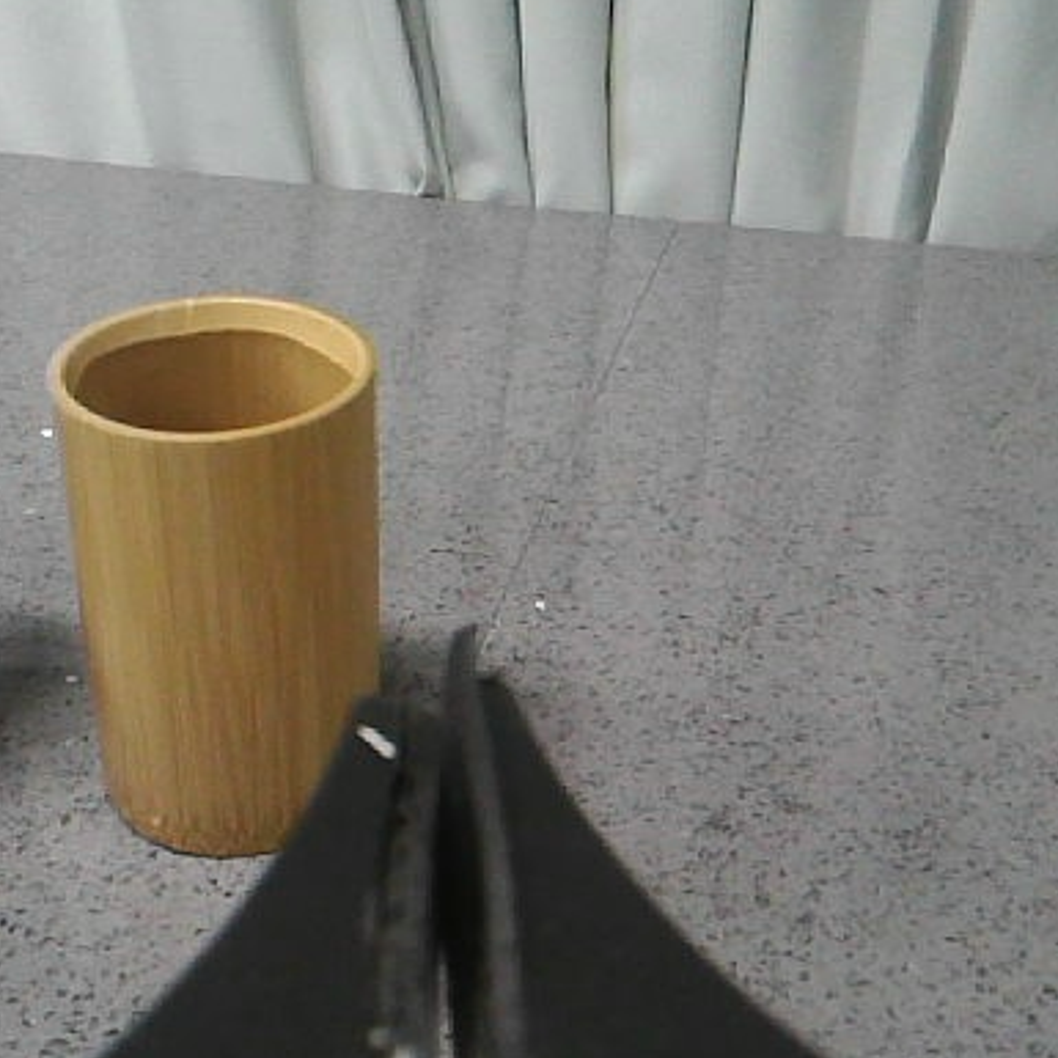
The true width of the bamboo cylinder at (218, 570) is 7.7 centimeters.
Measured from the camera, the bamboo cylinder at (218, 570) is 32.3 centimeters away.
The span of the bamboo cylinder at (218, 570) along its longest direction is 15.1 centimeters.
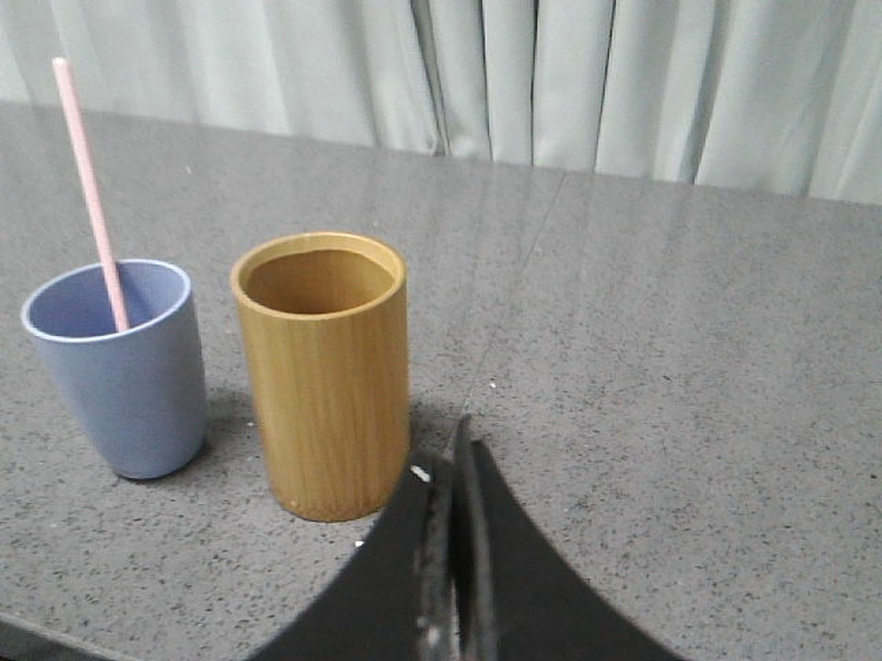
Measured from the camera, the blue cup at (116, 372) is 32.8 centimeters away.
